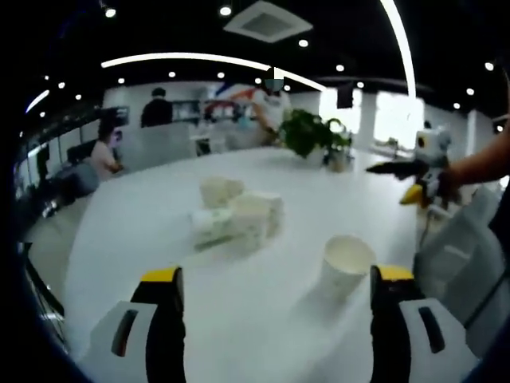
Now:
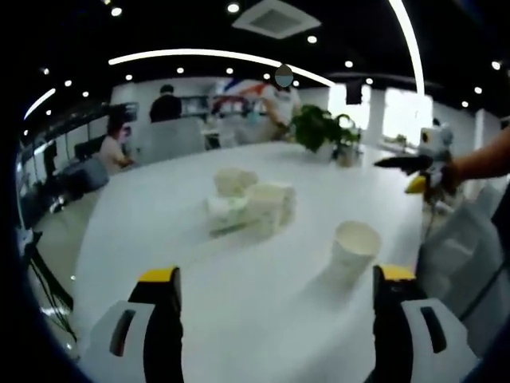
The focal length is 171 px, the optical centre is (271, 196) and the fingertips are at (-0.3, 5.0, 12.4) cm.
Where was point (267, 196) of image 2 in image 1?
[251, 209]
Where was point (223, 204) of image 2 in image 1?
[207, 216]
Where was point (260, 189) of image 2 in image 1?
[245, 201]
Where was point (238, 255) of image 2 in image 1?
[223, 270]
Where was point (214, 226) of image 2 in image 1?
[198, 239]
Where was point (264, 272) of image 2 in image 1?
[250, 289]
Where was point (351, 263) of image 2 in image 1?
[342, 282]
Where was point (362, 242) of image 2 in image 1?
[354, 259]
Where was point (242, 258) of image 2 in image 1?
[227, 273]
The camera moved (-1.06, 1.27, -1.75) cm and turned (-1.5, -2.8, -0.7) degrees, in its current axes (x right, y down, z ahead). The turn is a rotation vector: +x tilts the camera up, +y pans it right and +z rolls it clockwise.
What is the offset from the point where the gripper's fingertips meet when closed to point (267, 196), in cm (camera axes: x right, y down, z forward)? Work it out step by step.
In image 1: (251, 209)
Lens distortion: small
Without the rotation = (251, 209) rotated by (1.5, 2.8, 0.7) degrees = (259, 204)
Disparity in x = 259 − 267 = -8 px, too small to triangulate
Estimated depth ≈ 30.6 cm
Right of the camera = (x − centre x) × depth / focal length = (267 − 271) × 30.6 / 171 = -0.7 cm
Down from the camera = (y − centre y) × depth / focal length = (196 − 196) × 30.6 / 171 = 0.0 cm
From the fingertips = (right, down, depth) − fingertips = (-0.7, 0.0, 30.6) − (-0.3, 5.0, 12.4) = (-0.4, -5.0, 18.2) cm
Between the fingers? no
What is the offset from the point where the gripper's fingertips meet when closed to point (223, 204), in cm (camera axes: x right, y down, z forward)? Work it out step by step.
In image 1: (207, 216)
Lens distortion: small
Without the rotation = (207, 216) rotated by (1.5, 2.8, 0.7) degrees = (216, 210)
Disparity in x = 216 − 223 = -7 px, too small to triangulate
Estimated depth ≈ 31.5 cm
Right of the camera ≈ -9.1 cm
Down from the camera ≈ 1.6 cm
From the fingertips = (right, down, depth) − fingertips = (-9.1, 1.6, 31.5) − (-0.3, 5.0, 12.4) = (-8.8, -3.4, 19.1) cm
Between the fingers? no
